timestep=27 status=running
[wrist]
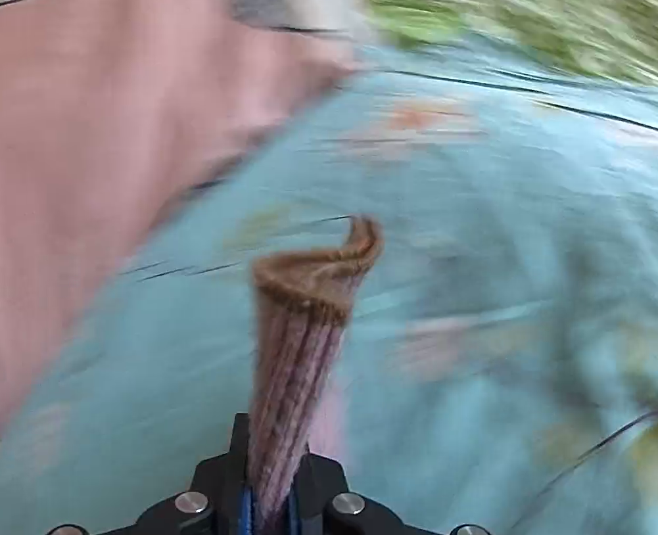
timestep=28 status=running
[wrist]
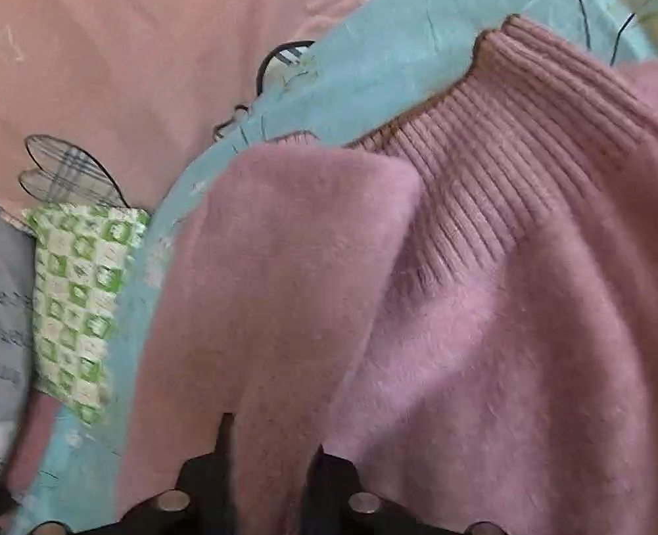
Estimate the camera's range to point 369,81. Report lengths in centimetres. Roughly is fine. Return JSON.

{"answer_cm": 21}

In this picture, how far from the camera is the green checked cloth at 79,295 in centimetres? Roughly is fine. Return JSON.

{"answer_cm": 52}

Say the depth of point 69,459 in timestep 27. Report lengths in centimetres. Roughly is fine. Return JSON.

{"answer_cm": 21}

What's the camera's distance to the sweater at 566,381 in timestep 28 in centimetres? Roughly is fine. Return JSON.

{"answer_cm": 10}

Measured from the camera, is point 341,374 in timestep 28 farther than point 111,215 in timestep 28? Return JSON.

{"answer": false}

